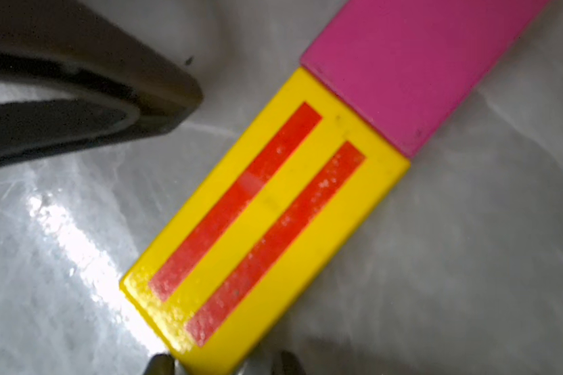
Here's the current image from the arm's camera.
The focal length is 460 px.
**The length of the yellow block @ (306, 172) is what? (in cm)**
around 5.6 cm

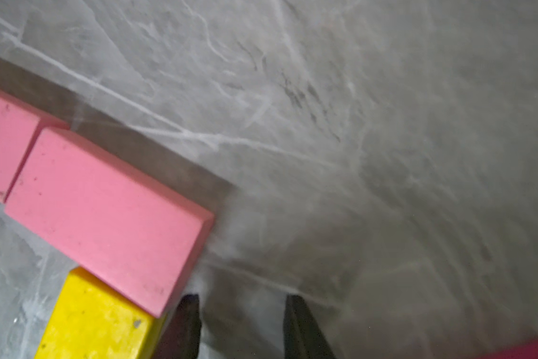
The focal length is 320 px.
**The length of the magenta block @ (126, 226) is what? (in cm)**
around 6.1 cm

